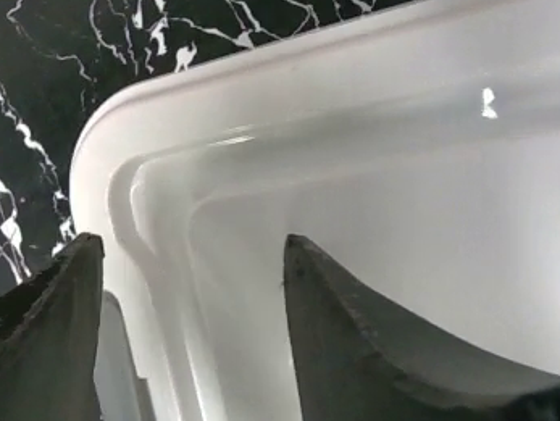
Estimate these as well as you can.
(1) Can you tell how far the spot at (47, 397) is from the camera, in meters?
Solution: Approximately 0.091 meters
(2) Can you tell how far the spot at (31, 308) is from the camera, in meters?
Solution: Approximately 0.094 meters
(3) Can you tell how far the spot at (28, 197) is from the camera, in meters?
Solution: Approximately 0.370 meters
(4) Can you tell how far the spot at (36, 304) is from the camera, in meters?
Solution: Approximately 0.096 meters
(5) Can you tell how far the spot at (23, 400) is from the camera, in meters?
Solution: Approximately 0.079 meters
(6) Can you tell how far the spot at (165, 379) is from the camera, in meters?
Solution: Approximately 0.174 meters
